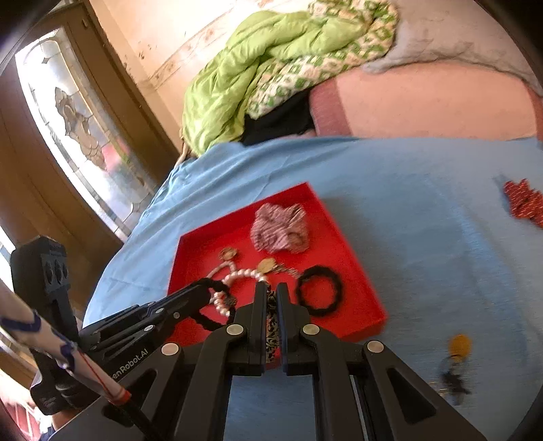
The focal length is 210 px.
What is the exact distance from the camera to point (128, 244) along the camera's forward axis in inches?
19.26

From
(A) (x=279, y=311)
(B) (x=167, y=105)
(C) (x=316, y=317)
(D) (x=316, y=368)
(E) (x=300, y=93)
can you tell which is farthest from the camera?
(B) (x=167, y=105)

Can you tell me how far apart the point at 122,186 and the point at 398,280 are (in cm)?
113.3

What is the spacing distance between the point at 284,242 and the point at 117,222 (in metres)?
0.967

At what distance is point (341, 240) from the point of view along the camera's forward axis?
0.223 m

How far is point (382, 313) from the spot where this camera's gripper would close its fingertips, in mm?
96

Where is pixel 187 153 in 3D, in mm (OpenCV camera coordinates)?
(-333, -336, 772)

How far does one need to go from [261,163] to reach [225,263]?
0.301m

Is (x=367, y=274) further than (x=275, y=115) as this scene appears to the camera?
No

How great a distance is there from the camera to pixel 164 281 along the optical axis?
33.5cm

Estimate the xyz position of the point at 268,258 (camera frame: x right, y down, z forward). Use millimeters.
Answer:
(1, 32, 278)

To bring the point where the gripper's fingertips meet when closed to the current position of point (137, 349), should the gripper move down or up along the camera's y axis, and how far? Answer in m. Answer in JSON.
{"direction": "down", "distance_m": 0.030}

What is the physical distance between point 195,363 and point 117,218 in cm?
106.3

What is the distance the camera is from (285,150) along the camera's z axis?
1.636 feet

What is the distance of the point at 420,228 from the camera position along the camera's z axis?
0.692 feet

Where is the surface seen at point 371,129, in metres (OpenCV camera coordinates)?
(0.259, -0.263, 0.426)

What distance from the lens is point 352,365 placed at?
0.064 meters

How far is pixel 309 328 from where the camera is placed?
8.1 cm

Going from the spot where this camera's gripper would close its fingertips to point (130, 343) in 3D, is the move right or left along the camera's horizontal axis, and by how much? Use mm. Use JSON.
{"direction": "left", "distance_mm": 82}

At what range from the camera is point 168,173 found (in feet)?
3.498

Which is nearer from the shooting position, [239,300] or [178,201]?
[239,300]

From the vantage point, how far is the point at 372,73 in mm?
347

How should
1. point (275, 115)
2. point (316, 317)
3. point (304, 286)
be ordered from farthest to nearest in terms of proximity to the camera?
point (275, 115), point (304, 286), point (316, 317)

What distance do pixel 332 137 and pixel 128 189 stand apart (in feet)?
3.176

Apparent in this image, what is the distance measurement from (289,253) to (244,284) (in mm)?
71

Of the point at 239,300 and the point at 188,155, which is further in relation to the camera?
the point at 188,155

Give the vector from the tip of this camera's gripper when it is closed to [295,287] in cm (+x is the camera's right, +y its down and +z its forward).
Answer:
(2.9, 2.2, 9.3)
